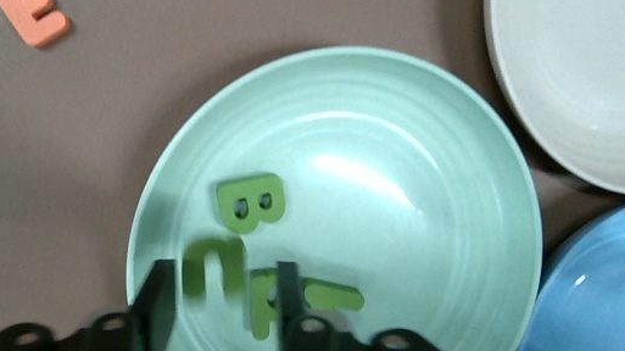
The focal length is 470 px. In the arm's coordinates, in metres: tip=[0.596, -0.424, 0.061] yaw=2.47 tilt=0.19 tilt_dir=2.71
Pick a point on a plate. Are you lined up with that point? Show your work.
Plate: at (392, 176)
Where the gripper would land: (210, 249)
Gap right in the picture ≈ 0.094 m
Gap up in the picture ≈ 0.030 m
Picture right, in the arm's axes = (cos(yaw), sin(yaw)) = (cos(2.47), sin(2.47)) = (-0.783, 0.622)
Picture up, in the arm's axes = (-sin(yaw), cos(yaw)) = (-0.622, -0.783)
Move = gap right × picture right + gap up × picture up = 0.094 × (-0.783, 0.622) + 0.030 × (-0.622, -0.783) = (-0.092, 0.035) m
Target = tip + move = (0.596, -0.424) + (-0.092, 0.035) = (0.504, -0.389) m
Length of the move = √((-0.092)² + 0.035²) = 0.098 m
Lined up (within 0.02 m)? 0.098 ≥ 0.02, so no
